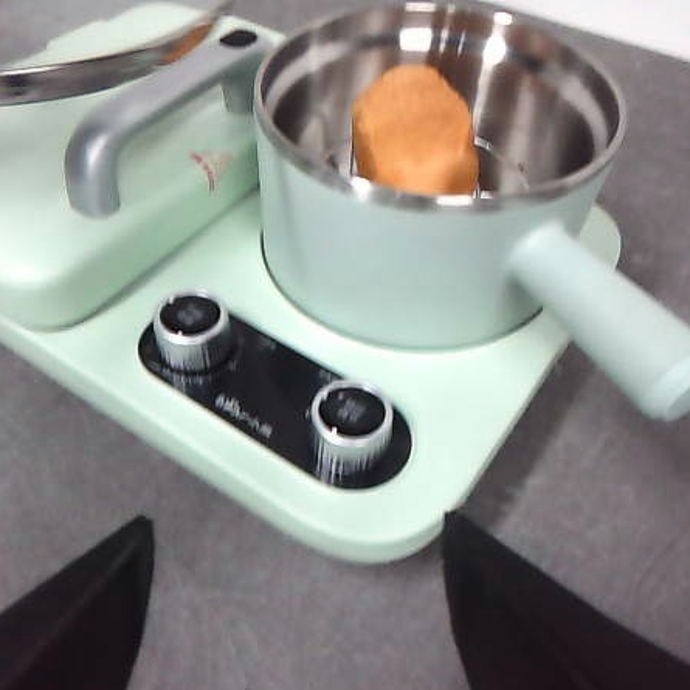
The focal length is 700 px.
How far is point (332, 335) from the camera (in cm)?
32.7
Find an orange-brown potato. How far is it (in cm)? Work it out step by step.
Location: (414, 138)
Edge pixels: (352, 130), (472, 130)
Size in the image = 472 - 352 = 120 px
Actual size ≈ 5.2 cm
Depth = focal length · actual size / size in the image = 700 · 5.2 / 120 = 30.3 cm
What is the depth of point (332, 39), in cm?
34.2
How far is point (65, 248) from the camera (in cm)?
31.2
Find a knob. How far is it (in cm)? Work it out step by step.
Location: (349, 411)
Edge pixels: (347, 381), (358, 473)
Size in the image = √((358 - 347)² + (473 - 381)²) = 93 px
Actual size ≈ 3.7 cm
Depth = focal length · actual size / size in the image = 700 · 3.7 / 93 = 27.8 cm
